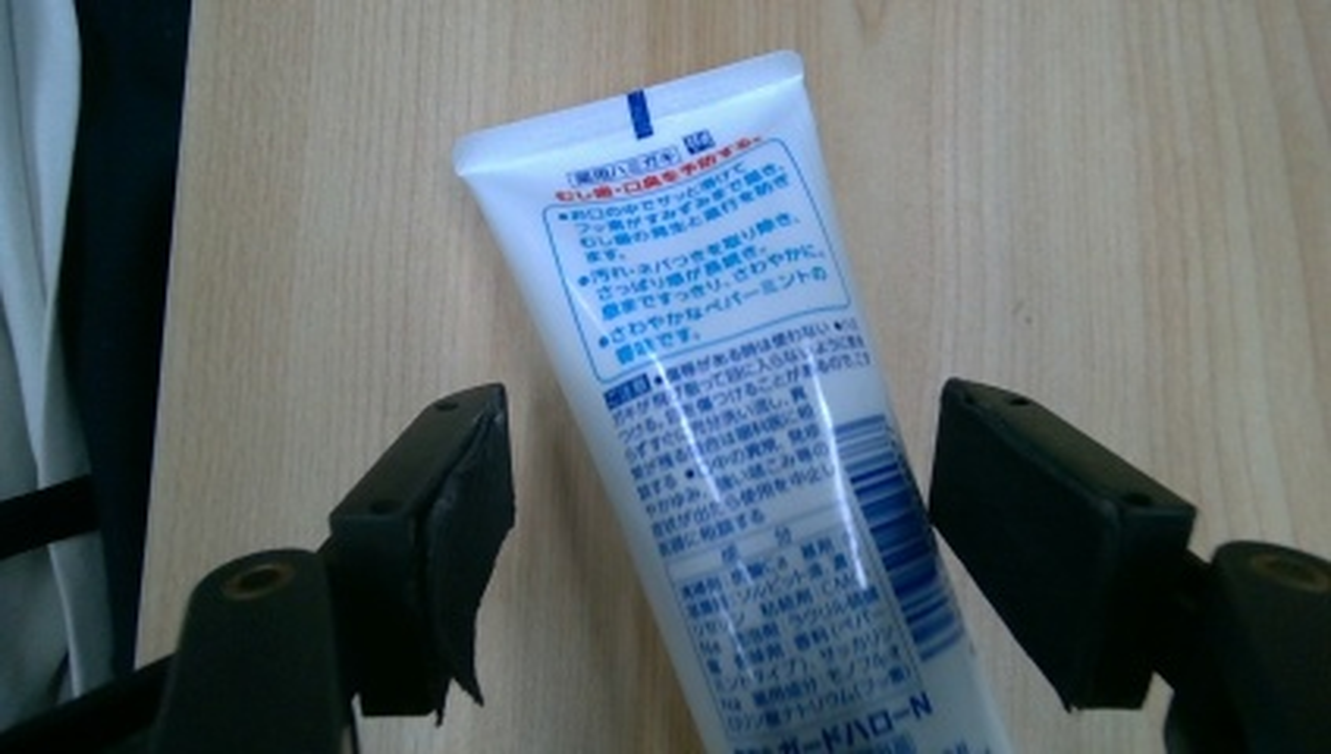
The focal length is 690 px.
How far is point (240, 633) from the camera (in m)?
0.056
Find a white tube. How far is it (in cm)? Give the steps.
Pixel: (707, 315)
Edge pixels: (608, 484), (887, 398)
Span in pixels = √((887 − 608)² + (484 − 398)²) = 292 px
Physical span ≈ 4.1 cm
Distance from the camera = focal length × physical span ÷ span in pixels = 690 × 4.1 ÷ 292 = 9.7 cm
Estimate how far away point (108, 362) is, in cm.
14.4
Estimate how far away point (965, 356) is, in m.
0.125
